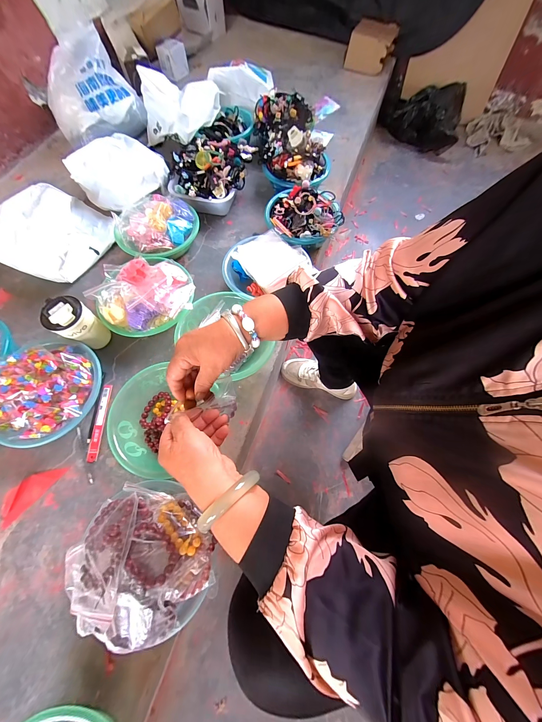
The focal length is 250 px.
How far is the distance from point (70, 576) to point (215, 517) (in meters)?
0.395

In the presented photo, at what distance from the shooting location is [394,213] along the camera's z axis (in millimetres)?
1148

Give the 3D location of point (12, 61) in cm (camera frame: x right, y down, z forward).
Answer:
(-91.9, -106.6, 89.4)

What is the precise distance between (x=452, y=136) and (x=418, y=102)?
229 millimetres

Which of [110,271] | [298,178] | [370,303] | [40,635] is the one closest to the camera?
[370,303]

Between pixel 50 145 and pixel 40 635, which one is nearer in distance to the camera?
pixel 40 635

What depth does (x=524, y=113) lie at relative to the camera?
4.500 feet

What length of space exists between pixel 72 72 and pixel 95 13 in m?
0.567

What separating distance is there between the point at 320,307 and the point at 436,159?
1573 mm

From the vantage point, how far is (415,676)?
6.89 inches

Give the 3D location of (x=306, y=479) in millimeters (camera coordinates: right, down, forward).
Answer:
(101, 339, 720)

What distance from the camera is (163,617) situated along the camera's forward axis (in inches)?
15.18

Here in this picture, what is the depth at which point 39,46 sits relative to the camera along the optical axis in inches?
37.22

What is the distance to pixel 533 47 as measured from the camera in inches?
46.74

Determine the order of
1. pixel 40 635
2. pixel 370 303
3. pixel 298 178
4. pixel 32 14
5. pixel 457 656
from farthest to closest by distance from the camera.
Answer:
pixel 32 14 → pixel 298 178 → pixel 40 635 → pixel 370 303 → pixel 457 656

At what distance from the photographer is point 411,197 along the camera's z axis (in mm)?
1178

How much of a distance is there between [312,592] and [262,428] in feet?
1.846

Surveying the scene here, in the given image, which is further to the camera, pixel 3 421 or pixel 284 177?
pixel 284 177

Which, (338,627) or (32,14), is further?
(32,14)

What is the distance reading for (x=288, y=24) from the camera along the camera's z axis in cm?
143.2

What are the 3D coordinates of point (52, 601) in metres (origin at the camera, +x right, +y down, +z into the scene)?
(-0.412, 0.454, 0.473)

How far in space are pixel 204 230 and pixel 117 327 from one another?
0.446 meters

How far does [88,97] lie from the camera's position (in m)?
0.886
